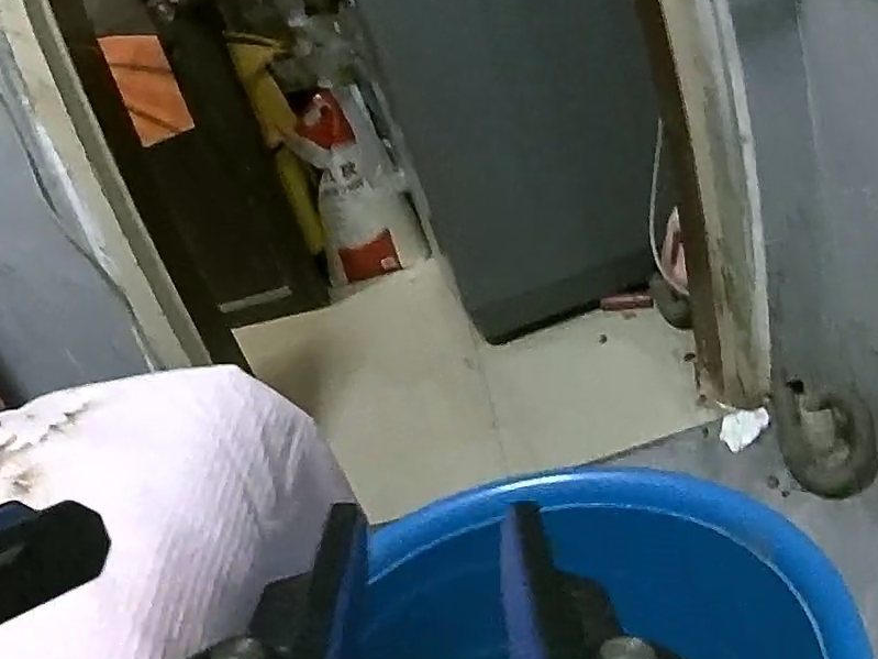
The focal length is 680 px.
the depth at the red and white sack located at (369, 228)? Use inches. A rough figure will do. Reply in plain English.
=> About 64 inches.
